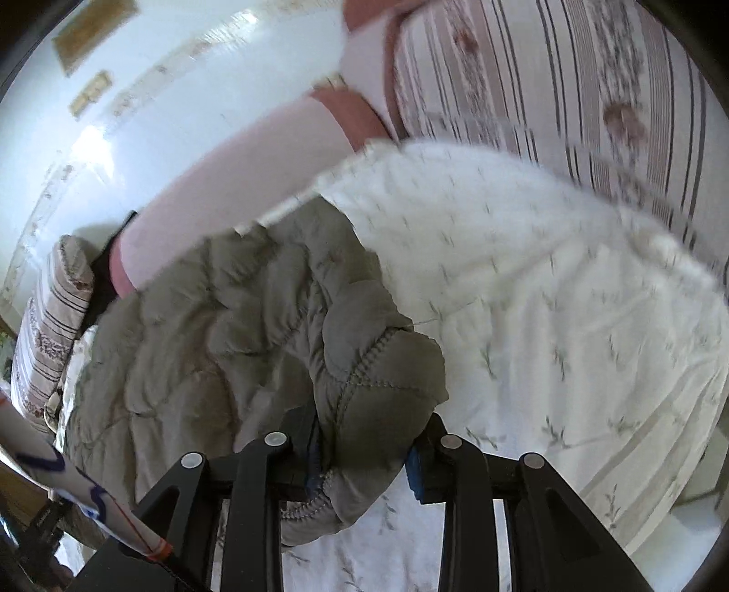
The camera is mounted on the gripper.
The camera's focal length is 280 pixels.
The point at (358, 129) to the point at (145, 392), how far, in mm? Reply in plain English.
The point at (358, 129) and the point at (145, 392) sit about 620 mm from each other.

From where the camera sits, does the point at (165, 232) lie nearer than the point at (145, 392)? Write 1 for yes and 0 for no.
0

Looking from the camera, how much further away is the point at (358, 129) than the point at (158, 398), in mm? Reply in plain English.
Relative to the camera, the point at (358, 129) is deeper than the point at (158, 398) by 378 mm.

